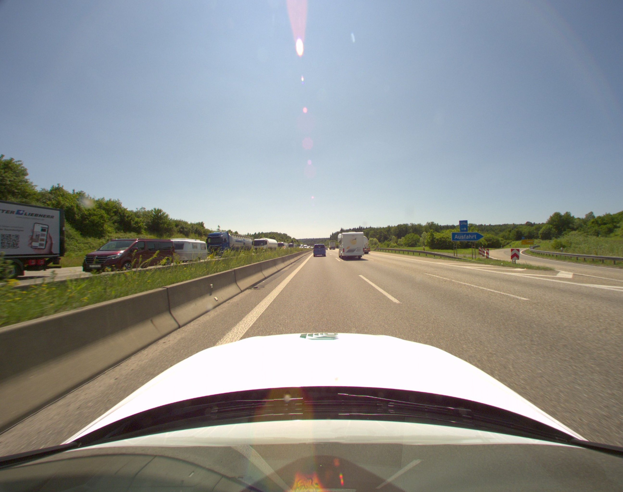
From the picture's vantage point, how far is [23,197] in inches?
944

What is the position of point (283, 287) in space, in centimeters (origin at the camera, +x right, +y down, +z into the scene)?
(-123, 159, 878)

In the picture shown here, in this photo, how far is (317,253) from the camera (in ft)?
110

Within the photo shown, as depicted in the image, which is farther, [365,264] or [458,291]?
[365,264]

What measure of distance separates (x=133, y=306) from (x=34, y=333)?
1.23 m

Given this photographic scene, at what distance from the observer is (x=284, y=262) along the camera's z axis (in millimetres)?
18716

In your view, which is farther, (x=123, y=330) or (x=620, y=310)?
(x=620, y=310)

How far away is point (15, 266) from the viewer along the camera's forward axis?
3.17 metres

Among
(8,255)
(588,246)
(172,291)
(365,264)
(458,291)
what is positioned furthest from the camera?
(588,246)

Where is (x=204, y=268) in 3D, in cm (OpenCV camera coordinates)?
(-362, 77, 759)

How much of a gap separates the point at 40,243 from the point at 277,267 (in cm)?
1207

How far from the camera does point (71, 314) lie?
2.73m

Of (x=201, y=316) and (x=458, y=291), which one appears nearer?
(x=201, y=316)

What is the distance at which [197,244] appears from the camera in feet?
67.2

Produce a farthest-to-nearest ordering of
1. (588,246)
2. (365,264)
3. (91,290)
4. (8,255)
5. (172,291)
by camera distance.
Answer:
(588,246) > (365,264) > (172,291) > (91,290) > (8,255)

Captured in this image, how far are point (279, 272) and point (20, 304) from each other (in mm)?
11671

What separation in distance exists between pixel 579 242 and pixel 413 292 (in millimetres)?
53626

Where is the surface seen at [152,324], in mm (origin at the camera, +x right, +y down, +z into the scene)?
(-2739, 1323, 3895)

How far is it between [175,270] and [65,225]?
487 inches

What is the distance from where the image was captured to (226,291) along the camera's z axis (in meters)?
6.91

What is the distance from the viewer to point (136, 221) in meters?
38.7

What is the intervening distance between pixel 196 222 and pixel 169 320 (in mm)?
82196

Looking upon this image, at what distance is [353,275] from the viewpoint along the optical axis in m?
11.8
